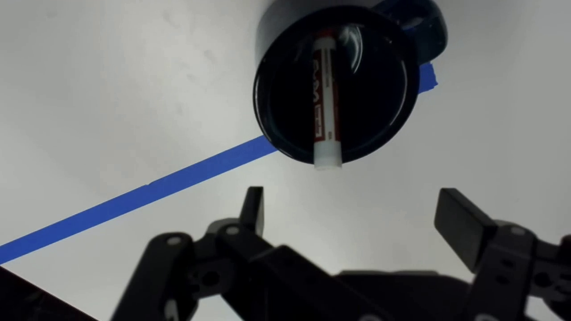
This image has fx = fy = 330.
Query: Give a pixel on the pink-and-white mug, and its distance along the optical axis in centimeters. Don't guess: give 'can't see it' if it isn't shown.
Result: can't see it
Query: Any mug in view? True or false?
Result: true
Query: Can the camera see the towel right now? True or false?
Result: false
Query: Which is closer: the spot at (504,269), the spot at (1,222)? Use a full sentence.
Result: Of the spot at (504,269) and the spot at (1,222), the shallower in depth is the spot at (504,269).
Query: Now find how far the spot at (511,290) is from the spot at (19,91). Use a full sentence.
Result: distance from the spot at (19,91) to the spot at (511,290) is roughly 33.9 centimetres
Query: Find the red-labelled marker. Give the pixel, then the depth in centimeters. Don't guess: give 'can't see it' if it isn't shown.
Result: (328,98), 21.3 centimetres
